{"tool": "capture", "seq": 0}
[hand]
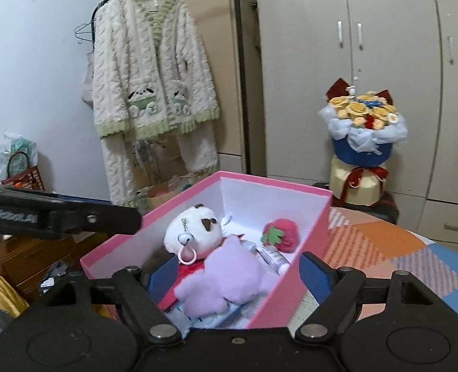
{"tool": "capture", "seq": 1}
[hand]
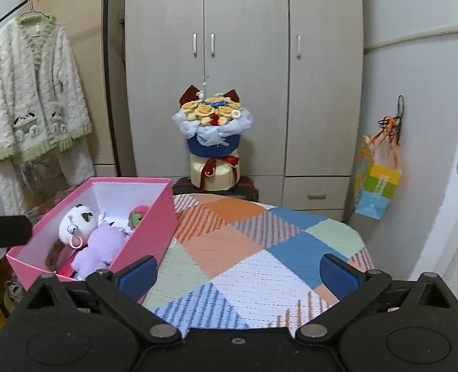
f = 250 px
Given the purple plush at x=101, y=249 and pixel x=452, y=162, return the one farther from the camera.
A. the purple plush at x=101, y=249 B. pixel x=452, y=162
B
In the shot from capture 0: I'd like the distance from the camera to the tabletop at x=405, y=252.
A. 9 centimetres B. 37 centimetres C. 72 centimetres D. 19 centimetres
B
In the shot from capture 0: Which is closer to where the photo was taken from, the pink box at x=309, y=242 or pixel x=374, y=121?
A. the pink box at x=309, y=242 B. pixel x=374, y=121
A
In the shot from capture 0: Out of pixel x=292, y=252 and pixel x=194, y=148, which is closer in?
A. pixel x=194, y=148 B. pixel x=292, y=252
B
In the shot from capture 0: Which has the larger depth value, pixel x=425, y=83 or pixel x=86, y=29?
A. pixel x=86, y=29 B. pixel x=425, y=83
A
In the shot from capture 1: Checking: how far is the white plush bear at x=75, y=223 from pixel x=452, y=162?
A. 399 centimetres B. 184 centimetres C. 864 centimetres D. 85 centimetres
D
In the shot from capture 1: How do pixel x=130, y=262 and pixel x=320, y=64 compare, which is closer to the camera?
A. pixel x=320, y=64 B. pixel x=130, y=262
B
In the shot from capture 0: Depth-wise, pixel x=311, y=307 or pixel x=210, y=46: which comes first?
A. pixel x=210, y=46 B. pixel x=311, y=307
B
